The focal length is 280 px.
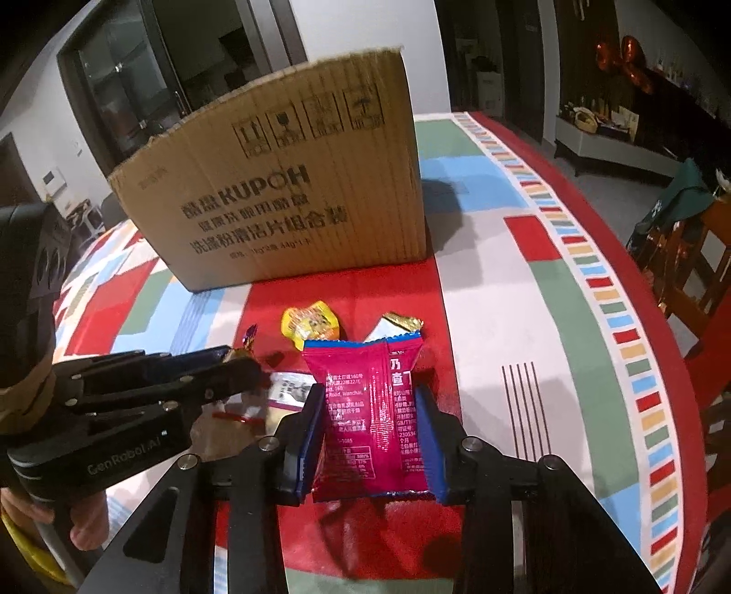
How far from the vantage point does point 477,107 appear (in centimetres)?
240.0

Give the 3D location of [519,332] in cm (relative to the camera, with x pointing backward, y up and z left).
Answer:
(-15.6, -1.1, -9.2)

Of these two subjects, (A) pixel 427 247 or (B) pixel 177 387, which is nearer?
(B) pixel 177 387

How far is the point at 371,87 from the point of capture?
0.103m

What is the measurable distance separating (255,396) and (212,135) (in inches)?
6.26

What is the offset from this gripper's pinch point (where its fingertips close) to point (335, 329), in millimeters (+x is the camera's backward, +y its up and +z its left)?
(-40, 28, 21)

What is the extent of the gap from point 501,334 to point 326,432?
11.6cm

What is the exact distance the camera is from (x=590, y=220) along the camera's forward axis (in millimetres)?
197

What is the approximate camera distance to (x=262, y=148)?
0.425 ft

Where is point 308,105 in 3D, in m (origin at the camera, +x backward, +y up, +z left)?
(-0.110, 0.105, 0.031)

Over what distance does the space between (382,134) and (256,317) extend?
0.517ft

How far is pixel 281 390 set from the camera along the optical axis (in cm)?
15.4

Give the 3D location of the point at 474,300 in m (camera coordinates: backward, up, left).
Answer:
(-0.177, 0.009, -0.069)

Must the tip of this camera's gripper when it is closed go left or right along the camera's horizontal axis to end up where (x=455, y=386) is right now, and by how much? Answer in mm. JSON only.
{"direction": "right", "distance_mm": 46}

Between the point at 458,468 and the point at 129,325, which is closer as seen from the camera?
the point at 458,468

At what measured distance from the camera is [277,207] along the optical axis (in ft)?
0.540

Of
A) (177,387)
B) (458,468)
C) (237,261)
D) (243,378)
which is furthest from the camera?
(237,261)

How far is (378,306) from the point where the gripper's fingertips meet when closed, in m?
0.073

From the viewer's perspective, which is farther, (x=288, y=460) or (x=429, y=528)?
(x=429, y=528)

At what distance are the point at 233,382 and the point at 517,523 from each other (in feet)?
0.513

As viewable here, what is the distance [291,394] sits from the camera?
151 mm

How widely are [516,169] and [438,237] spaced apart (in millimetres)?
171

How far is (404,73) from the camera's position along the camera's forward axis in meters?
0.100

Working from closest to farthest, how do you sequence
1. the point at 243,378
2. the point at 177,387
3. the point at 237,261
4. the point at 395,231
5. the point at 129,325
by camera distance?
the point at 177,387, the point at 243,378, the point at 395,231, the point at 237,261, the point at 129,325

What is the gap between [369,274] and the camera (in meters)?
0.209

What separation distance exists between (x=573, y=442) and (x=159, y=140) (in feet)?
0.977

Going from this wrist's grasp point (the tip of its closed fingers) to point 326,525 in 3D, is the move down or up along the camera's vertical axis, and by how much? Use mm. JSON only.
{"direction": "down", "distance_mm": 70}
